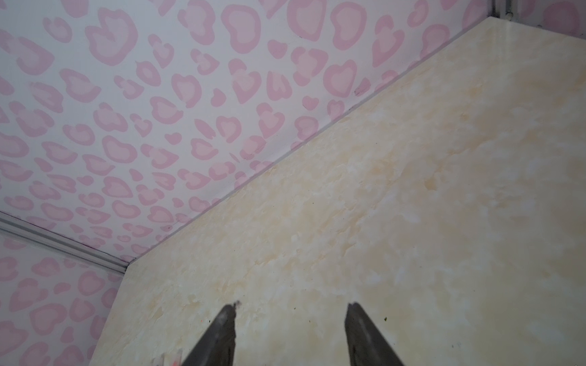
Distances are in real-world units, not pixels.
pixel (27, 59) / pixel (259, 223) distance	50.6 centimetres
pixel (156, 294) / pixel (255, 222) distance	32.2 centimetres
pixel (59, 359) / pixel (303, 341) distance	73.4 centimetres
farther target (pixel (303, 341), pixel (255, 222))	pixel (255, 222)
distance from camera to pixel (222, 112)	50.6 centimetres
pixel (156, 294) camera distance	55.3 centimetres
